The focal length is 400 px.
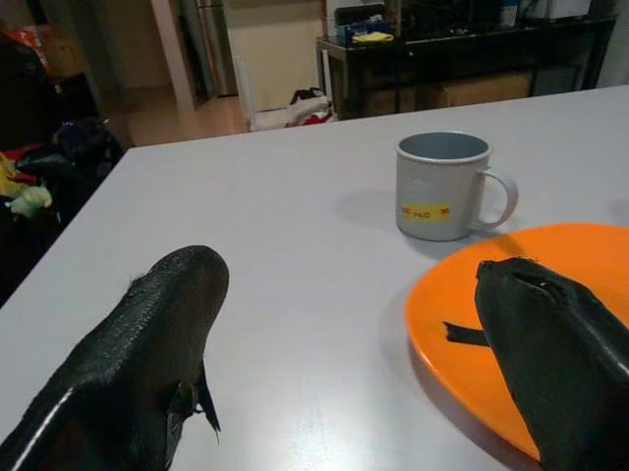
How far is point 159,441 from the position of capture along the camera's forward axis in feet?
0.22

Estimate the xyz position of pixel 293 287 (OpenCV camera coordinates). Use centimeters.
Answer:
(-2.0, 3.9, 31.3)

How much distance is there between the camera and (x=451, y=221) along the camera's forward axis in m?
0.34

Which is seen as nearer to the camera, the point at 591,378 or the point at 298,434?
the point at 591,378

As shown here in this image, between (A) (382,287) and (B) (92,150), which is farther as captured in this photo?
(B) (92,150)

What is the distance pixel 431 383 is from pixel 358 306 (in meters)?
0.08

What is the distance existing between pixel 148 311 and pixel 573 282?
77 mm

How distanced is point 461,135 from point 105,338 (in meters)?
0.36

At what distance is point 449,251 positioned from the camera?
0.34 m

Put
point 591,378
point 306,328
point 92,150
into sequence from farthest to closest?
point 92,150 → point 306,328 → point 591,378

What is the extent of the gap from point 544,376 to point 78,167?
129.2cm

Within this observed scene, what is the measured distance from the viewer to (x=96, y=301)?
322 mm

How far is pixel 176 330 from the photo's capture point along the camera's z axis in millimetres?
71

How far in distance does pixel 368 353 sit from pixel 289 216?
19.9 cm

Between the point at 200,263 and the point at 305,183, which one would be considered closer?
the point at 200,263

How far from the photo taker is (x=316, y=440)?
0.673 ft

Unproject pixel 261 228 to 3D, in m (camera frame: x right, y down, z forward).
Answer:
(-0.057, -0.010, 0.399)

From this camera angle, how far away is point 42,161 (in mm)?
1090

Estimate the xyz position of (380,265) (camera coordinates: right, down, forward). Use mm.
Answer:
(50, 22, 329)

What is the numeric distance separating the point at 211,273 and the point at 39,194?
1.22 m

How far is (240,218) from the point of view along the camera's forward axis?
1.383ft

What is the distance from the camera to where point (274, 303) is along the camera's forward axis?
0.30m

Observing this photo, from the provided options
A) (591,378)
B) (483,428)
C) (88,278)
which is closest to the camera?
(591,378)
